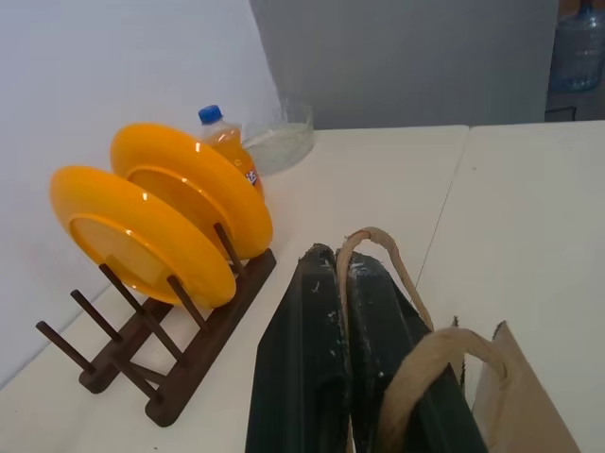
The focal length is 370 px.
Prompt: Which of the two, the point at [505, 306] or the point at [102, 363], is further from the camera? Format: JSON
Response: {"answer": "point at [102, 363]"}

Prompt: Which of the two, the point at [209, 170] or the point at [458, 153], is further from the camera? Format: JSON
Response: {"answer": "point at [458, 153]"}

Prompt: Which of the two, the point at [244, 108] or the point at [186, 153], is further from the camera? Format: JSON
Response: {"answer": "point at [244, 108]"}

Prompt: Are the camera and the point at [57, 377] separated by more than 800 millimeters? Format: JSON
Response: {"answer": false}

